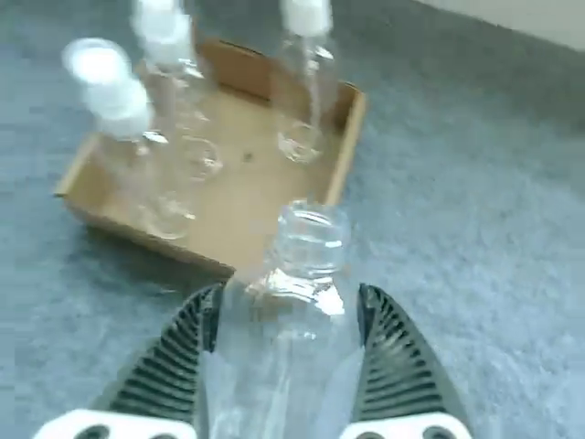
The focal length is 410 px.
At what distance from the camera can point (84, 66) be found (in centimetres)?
14.2

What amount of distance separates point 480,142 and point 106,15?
0.330 metres

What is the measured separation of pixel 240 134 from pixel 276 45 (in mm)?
99

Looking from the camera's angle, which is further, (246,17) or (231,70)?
(246,17)

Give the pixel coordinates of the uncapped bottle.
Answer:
(285, 343)

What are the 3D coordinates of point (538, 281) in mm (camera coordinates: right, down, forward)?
(166, 43, 293)

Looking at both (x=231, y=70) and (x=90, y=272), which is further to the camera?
(x=231, y=70)

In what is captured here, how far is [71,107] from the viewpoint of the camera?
12.14 inches

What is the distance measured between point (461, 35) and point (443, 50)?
0.029m

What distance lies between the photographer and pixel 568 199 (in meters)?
0.324

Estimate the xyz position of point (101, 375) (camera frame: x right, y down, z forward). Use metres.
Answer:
(-0.116, 0.089, 0.237)

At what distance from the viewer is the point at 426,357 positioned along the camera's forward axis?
0.308ft

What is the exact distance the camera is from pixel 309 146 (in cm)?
30.4

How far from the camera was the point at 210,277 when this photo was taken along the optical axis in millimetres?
266

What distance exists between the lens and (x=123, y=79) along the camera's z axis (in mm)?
154

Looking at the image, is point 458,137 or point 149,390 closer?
point 149,390

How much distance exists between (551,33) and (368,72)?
19.1 cm

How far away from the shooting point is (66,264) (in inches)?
10.25
